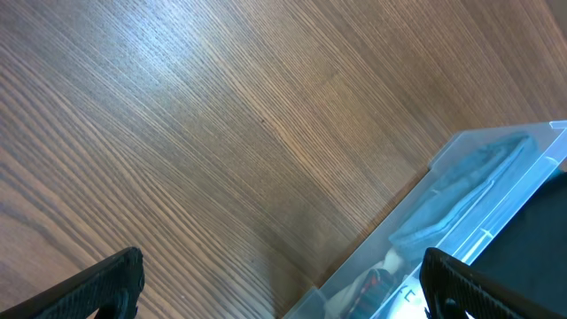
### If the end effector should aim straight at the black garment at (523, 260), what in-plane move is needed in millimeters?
right by 218 millimetres, then down by 125 millimetres

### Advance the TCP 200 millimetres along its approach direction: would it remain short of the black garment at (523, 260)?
no

